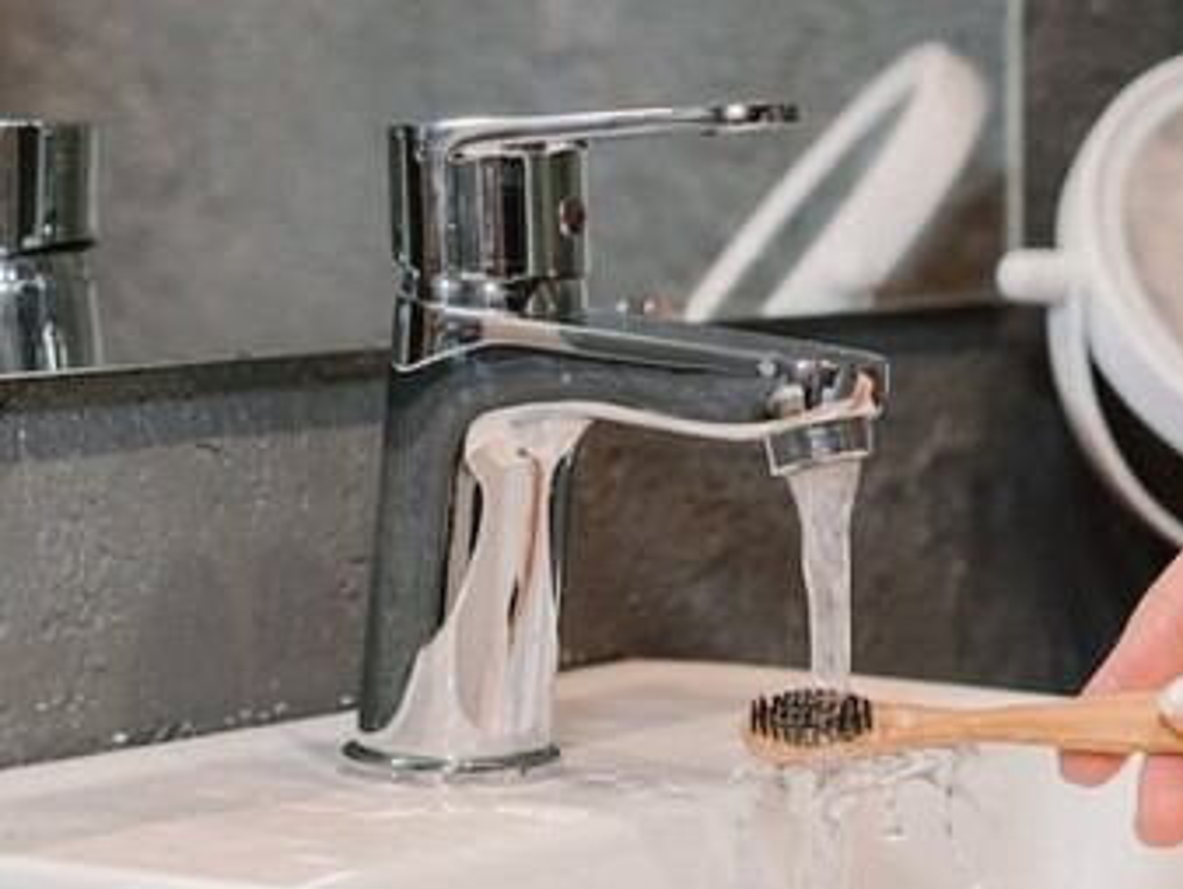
i need the depth for the faucet lever handle seen at <519, 197>
=> Looks like 1.117 meters.
For a 0.07 meters opening, is the faucet lever handle seen at <519, 197> narrow enough? True or false?
=> True
I'd like the real length of the chrome faucet seen at <530, 421>, please.
=> I'd guess 0.158 meters.
